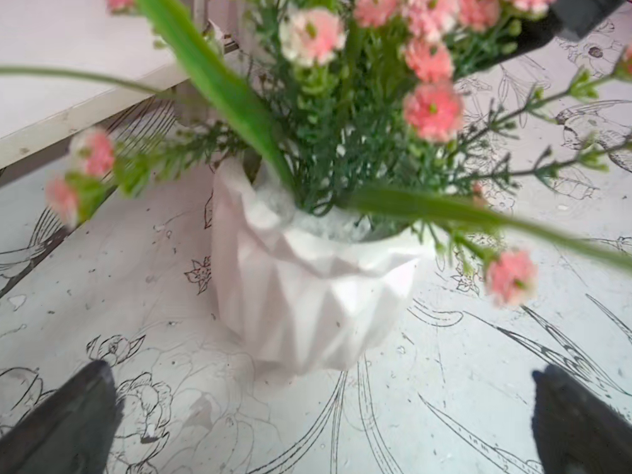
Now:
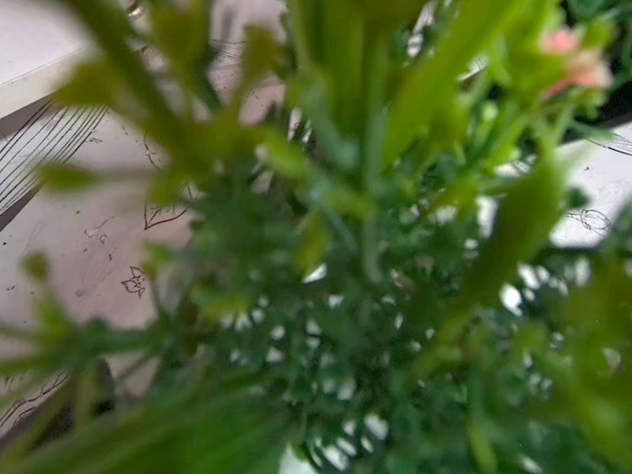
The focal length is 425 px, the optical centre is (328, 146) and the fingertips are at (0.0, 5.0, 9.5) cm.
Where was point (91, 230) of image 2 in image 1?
[159, 226]
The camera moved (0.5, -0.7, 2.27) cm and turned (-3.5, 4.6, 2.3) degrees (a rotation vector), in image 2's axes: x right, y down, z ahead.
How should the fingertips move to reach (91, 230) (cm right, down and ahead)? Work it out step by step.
Match in image 1: (159, 226)
Lens distortion: small
Corrected for the turn = (159, 226) rotated by (3.5, -4.6, -2.3) degrees = (123, 209)
Parallax in x = 123 - 91 = 32 px
Pixels from centre = 123 - 328 = -205 px
Depth = (focal length * move right - pixels from centre * move ahead) / parallax = (425 * 0.5 - (-205) * 2.27) / 32 = (212.5 - (-465.35)) / 32 = 677.85 / 32 = 21.2 cm
Right of the camera ≈ -11.8 cm
Down from the camera ≈ 3.9 cm
From the fingertips = (right, down, depth) - fingertips = (-11.8, 3.9, 21.2) - (0.0, 5.0, 9.5) = (-11.8, -1.1, 11.7) cm
Would the fingertips close on that exact spot? no
